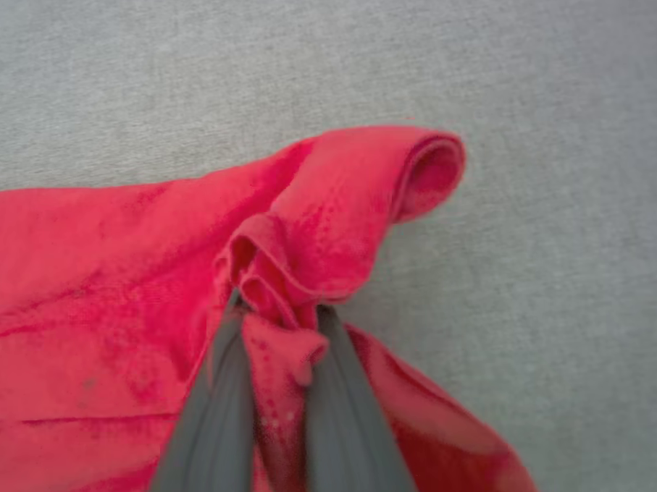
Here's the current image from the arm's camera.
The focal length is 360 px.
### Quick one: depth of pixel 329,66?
6.4 in

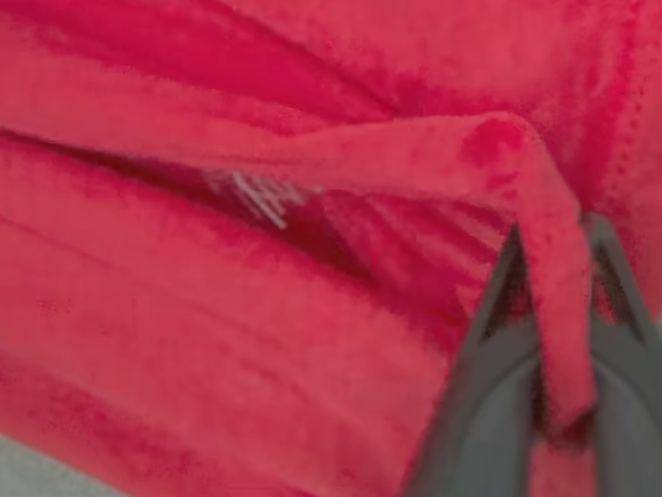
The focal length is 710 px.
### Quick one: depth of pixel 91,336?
5.7 in

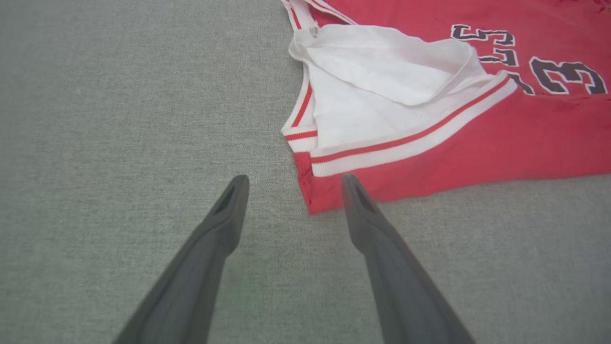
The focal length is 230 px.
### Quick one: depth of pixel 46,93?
6.6 in

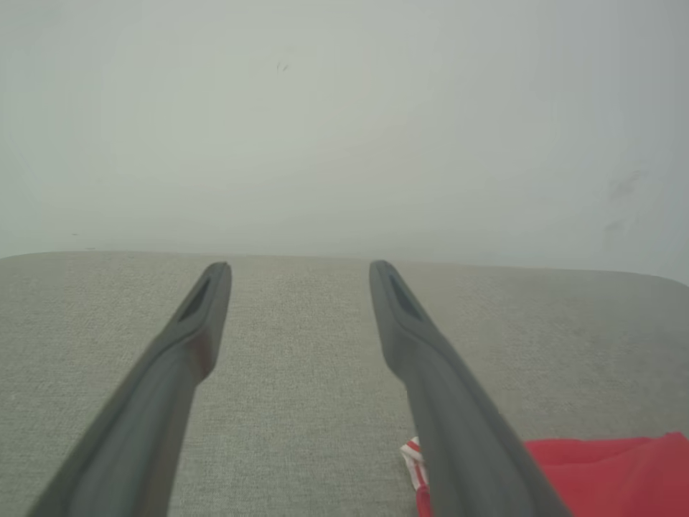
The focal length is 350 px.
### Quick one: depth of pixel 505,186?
28.4 in

